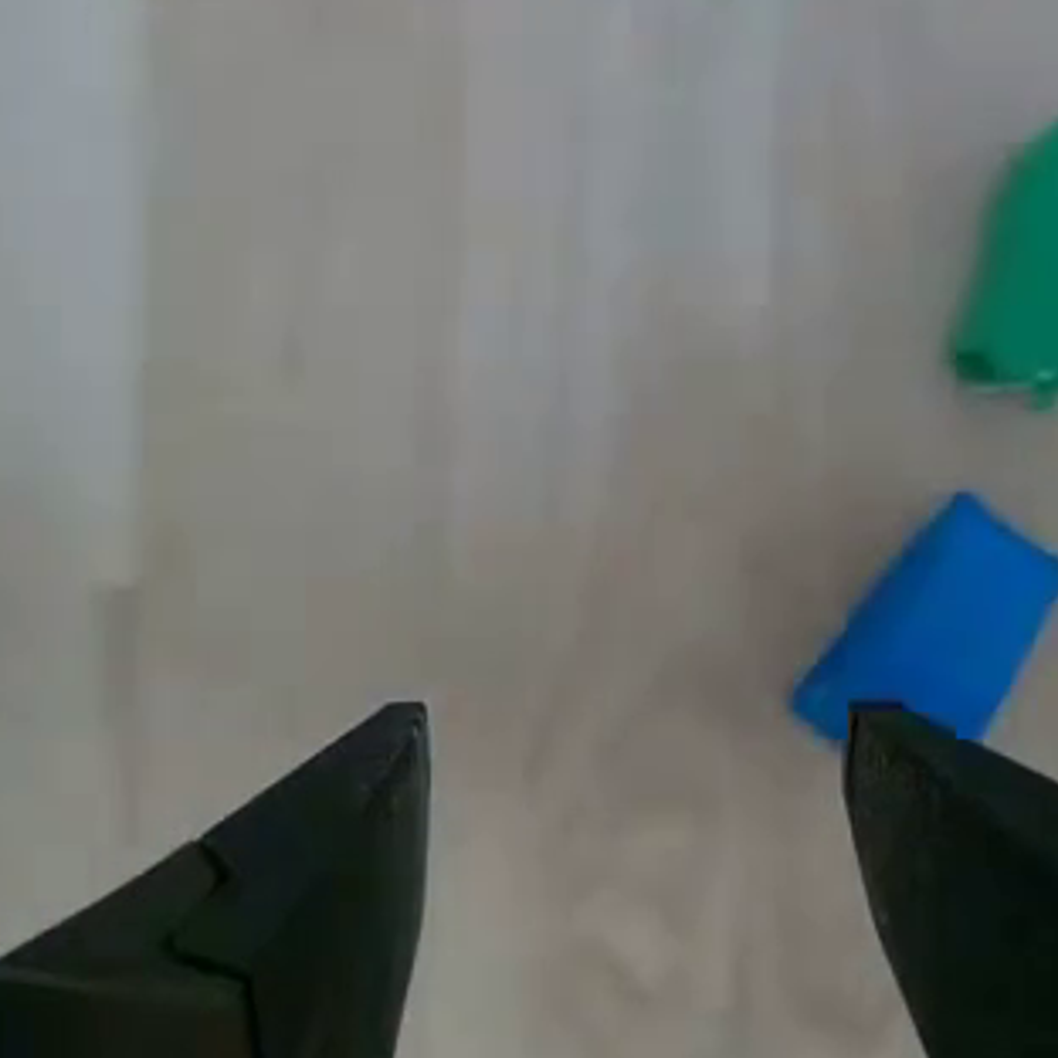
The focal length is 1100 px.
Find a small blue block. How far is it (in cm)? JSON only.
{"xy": [934, 649], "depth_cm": 13.9}
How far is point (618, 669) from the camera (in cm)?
16.3
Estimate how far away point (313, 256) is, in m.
0.161
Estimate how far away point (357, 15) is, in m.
0.158
